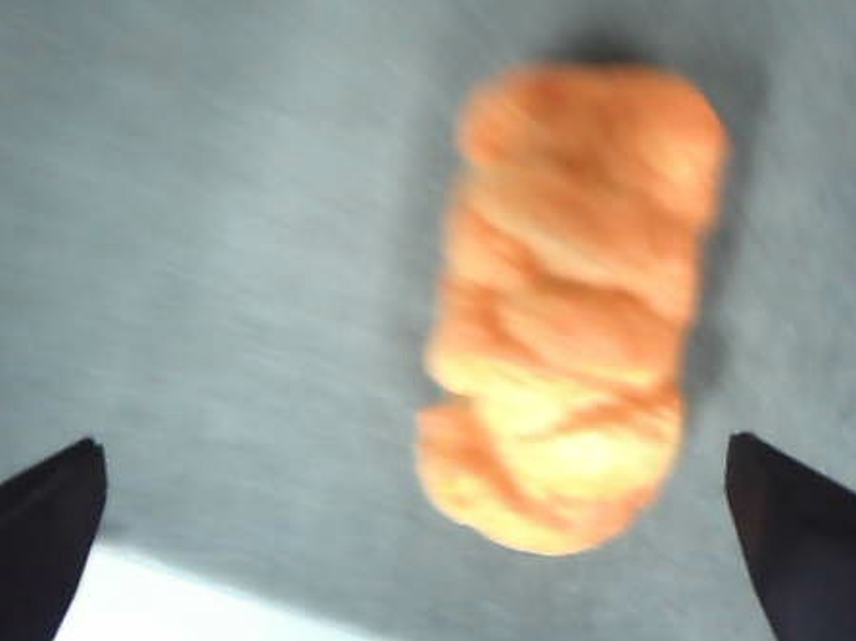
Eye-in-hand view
Question: How far does the orange bread seen at 572,308 sit from the gripper fingertips? A rough figure will do.
Answer: 7 cm.

